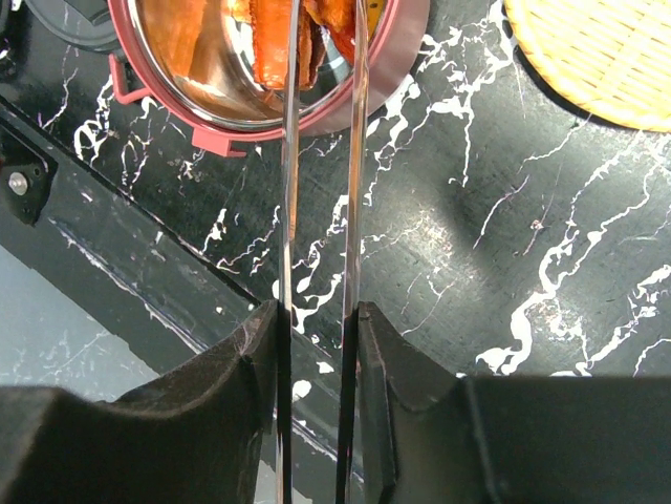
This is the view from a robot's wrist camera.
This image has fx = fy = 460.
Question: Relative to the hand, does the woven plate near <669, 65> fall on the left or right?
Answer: right

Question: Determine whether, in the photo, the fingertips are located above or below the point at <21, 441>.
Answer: above

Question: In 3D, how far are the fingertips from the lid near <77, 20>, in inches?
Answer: 13.1 in

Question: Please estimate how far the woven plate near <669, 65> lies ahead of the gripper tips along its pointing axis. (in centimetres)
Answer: 12.5 cm

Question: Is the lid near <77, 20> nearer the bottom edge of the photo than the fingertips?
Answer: no

